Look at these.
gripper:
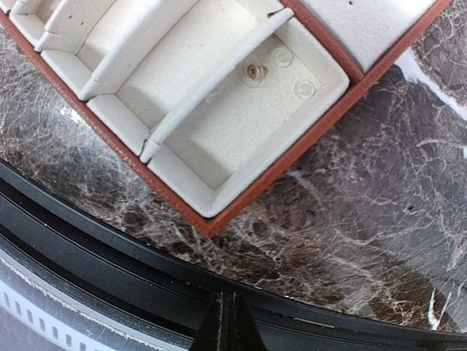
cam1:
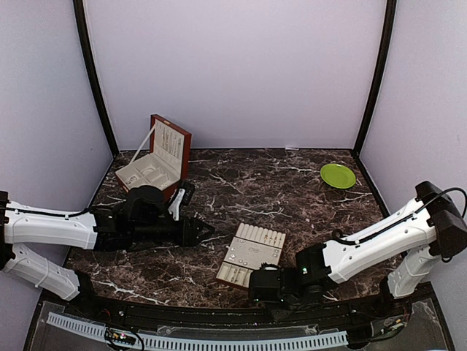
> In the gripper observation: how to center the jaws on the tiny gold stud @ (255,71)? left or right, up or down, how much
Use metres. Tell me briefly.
0.008 m right and 0.085 m up, roughly.
